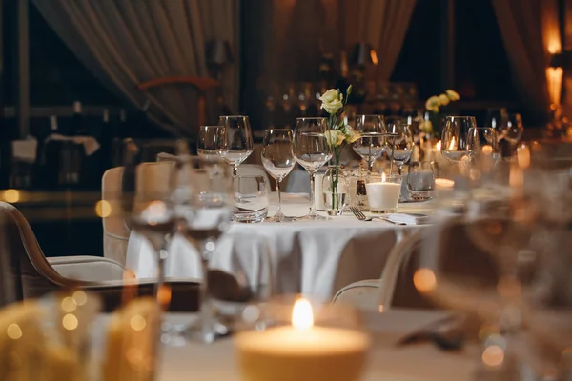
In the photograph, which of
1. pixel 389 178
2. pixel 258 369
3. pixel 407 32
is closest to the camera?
pixel 258 369

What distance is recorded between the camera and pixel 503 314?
32.2 inches

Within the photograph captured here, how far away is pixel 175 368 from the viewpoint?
2.90ft

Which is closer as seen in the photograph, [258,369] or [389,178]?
[258,369]

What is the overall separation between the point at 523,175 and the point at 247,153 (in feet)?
6.82

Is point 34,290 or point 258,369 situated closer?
point 258,369

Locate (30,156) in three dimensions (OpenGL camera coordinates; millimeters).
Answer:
(-1904, 253, -6660)

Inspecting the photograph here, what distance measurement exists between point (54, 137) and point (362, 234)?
4888 millimetres

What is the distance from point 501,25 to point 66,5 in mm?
4307

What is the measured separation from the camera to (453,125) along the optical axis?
3045 mm

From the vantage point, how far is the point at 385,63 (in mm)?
8461

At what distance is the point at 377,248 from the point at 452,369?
1.53 m

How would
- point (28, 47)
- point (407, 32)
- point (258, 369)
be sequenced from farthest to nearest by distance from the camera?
point (407, 32)
point (28, 47)
point (258, 369)

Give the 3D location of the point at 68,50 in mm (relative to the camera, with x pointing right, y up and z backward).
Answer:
(-1812, 1169, -7418)

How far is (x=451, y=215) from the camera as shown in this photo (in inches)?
34.7

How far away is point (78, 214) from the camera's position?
6574 mm

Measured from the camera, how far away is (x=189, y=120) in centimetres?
760

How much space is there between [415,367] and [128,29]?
686cm

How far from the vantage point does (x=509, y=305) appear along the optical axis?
80cm

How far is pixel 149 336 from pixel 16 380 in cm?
10

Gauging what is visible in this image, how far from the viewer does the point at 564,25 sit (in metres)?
9.15

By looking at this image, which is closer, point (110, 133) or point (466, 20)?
point (110, 133)

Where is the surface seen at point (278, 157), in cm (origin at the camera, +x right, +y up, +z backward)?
(-2, 10, -263)
